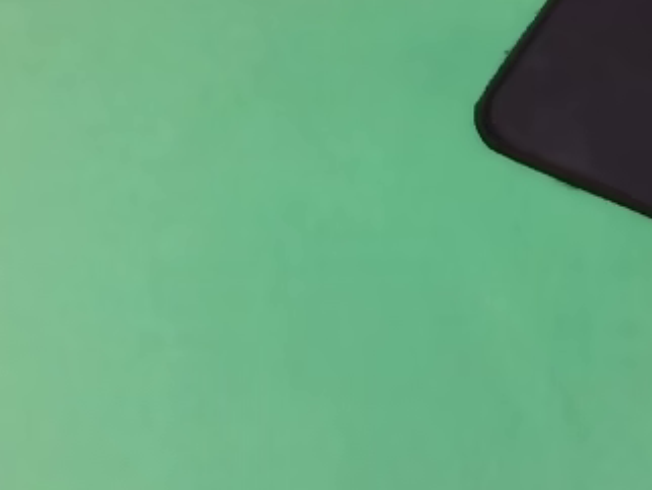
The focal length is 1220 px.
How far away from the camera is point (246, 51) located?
0.464m

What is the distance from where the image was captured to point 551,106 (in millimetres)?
427

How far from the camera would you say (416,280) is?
403mm

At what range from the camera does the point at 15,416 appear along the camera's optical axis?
1.318 feet

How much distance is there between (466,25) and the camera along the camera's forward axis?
17.88 inches

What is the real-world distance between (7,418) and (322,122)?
0.145m

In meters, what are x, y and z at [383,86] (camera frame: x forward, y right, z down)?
(0.446, 0.021, -0.058)

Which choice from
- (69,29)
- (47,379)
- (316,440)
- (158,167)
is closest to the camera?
(316,440)

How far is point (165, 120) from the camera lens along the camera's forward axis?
45.4 cm

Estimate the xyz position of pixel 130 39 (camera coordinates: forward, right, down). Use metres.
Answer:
(0.476, -0.074, -0.078)

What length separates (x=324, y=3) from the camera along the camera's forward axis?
1.543 ft

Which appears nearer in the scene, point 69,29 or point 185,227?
point 185,227

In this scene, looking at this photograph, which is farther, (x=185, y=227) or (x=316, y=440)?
(x=185, y=227)

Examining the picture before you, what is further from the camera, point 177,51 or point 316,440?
point 177,51

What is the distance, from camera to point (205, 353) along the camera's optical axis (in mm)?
402

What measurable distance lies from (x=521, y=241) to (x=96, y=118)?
0.538ft

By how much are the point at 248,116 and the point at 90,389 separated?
11.3 cm

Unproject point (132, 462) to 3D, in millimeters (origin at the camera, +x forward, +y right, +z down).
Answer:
(387, -59, 67)

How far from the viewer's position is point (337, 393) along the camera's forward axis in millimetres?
387

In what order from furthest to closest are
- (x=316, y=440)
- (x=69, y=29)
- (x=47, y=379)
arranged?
(x=69, y=29)
(x=47, y=379)
(x=316, y=440)

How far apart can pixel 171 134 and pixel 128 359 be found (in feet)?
0.292

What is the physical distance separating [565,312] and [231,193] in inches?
4.89

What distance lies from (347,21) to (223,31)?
0.155ft
